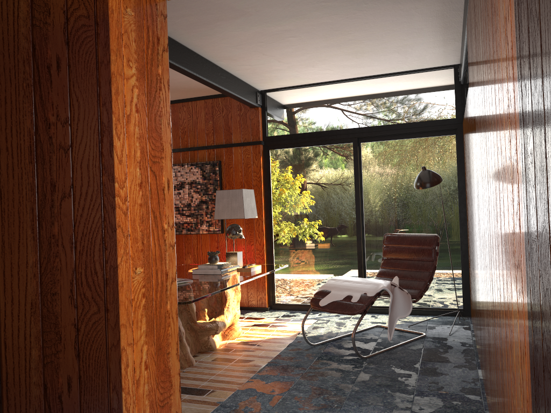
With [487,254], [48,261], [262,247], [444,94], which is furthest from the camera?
[262,247]

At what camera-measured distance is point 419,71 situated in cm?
500

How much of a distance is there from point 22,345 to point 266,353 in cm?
293

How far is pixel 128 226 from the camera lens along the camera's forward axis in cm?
152

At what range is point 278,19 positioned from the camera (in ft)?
11.6

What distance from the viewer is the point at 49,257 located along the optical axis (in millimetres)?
1213

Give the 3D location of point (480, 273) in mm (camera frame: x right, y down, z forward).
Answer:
(1221, 402, 2838)

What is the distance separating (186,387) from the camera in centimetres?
316

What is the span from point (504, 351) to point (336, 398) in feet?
4.93

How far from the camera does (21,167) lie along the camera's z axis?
1.14 meters

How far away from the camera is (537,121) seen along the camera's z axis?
0.86 metres

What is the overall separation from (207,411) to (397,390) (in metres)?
1.17

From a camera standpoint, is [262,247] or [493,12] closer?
[493,12]

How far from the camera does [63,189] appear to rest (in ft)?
4.15

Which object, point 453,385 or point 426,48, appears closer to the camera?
point 453,385

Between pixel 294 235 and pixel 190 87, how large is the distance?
80.8 inches

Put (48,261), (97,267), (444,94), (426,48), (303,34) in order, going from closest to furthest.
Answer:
(48,261)
(97,267)
(303,34)
(426,48)
(444,94)

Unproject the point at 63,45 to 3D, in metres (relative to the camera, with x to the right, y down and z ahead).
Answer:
(-0.57, -0.43, 1.29)

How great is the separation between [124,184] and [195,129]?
14.6 feet

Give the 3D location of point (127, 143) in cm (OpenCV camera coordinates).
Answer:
(-47, -20, 152)

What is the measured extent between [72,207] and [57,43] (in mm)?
437

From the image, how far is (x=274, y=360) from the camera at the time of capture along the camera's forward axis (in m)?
3.69

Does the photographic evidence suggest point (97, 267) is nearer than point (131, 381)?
Yes
